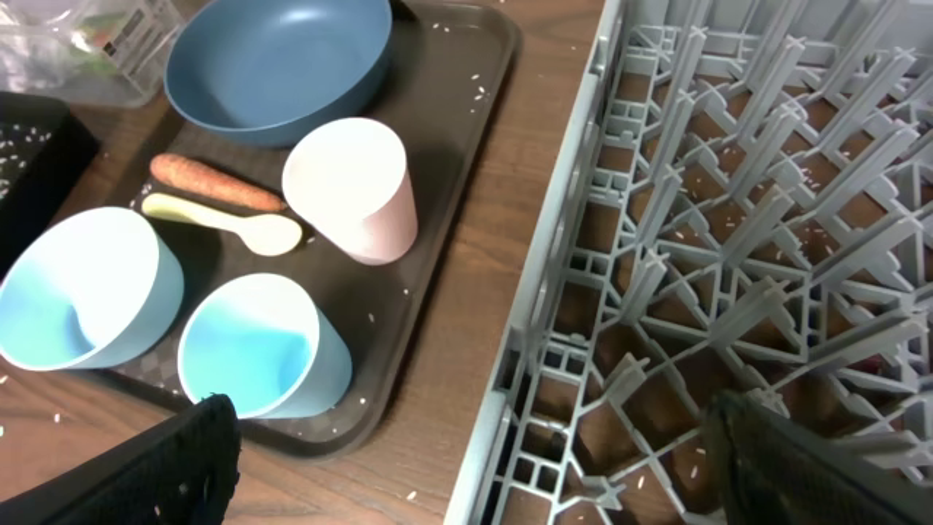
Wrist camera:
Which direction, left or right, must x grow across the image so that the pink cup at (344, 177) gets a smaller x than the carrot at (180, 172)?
left
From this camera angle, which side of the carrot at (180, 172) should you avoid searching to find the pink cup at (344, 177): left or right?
left
